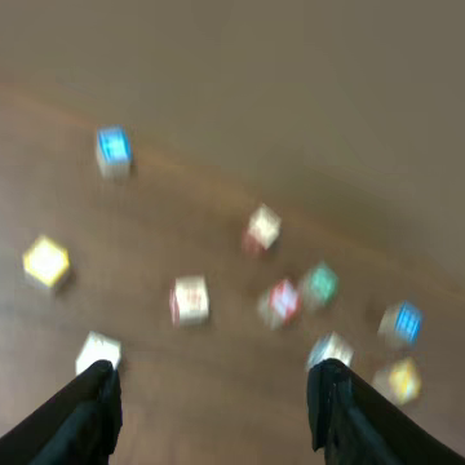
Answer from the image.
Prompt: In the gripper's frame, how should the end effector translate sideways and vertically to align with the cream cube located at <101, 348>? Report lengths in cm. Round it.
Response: left 11 centimeters, down 18 centimeters

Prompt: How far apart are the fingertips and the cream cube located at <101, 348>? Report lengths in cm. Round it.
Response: approximately 30 centimeters

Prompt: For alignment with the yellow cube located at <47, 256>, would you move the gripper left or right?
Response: left

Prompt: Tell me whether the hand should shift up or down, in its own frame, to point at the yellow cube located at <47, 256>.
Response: down

